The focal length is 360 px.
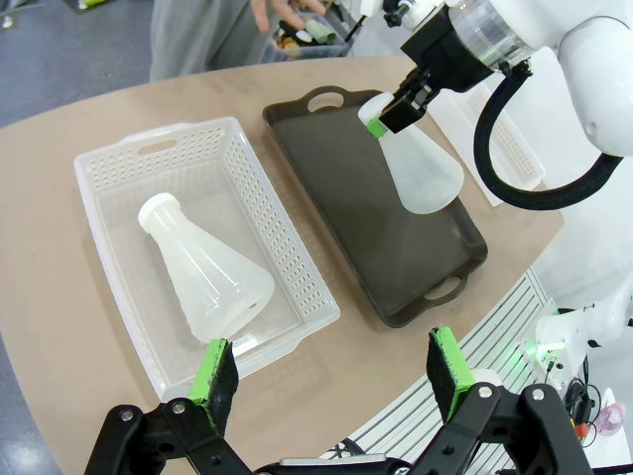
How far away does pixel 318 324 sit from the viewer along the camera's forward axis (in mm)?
375

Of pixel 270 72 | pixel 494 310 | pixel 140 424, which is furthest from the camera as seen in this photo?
pixel 494 310

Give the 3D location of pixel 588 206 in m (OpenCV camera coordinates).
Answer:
(1.198, -0.139, 1.258)

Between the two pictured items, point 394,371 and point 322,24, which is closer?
point 394,371

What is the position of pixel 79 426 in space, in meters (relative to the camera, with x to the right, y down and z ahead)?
(-0.260, 0.207, 0.293)

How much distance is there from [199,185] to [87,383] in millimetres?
290

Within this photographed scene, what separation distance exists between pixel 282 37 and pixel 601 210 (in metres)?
1.92

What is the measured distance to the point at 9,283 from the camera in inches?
12.35

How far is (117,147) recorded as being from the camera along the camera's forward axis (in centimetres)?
36.0

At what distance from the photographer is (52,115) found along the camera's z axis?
1.347 feet

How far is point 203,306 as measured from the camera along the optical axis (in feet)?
1.10

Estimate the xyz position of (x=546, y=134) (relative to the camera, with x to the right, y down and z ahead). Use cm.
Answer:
(102.7, -46.4, 133.4)

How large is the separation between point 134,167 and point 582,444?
1.16 meters

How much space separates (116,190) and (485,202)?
2.241ft

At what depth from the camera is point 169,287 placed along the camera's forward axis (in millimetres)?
399

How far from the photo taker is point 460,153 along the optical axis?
2.361 feet

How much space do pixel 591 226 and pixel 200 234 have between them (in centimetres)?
161.5

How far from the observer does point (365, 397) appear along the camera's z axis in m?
0.44

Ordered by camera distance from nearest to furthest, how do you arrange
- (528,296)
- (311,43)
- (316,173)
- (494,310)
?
(316,173) → (494,310) → (528,296) → (311,43)

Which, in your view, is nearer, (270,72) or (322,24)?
(270,72)

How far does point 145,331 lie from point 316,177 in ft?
1.09

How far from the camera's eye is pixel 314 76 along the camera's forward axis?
0.65 meters
